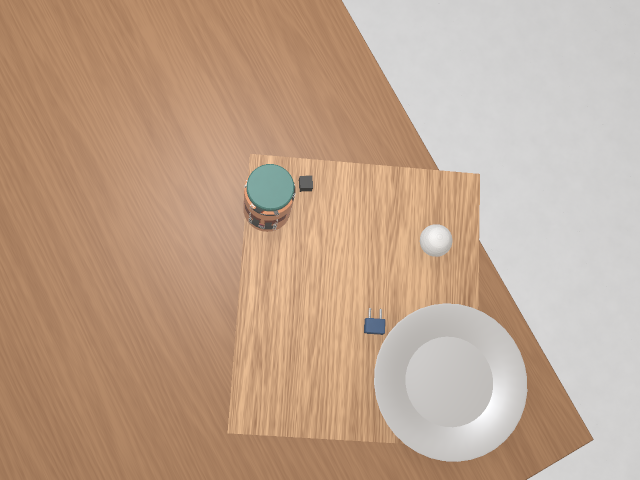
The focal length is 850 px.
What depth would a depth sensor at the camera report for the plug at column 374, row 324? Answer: 1.45 metres
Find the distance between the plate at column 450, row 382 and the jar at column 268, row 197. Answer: 0.45 metres
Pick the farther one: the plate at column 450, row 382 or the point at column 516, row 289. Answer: the point at column 516, row 289
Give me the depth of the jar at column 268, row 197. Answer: 1.35 metres
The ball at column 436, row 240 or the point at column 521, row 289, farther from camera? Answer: the point at column 521, row 289
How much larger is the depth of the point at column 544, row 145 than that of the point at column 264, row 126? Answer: 0.94 metres
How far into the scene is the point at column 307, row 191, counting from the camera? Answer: 1.51 metres
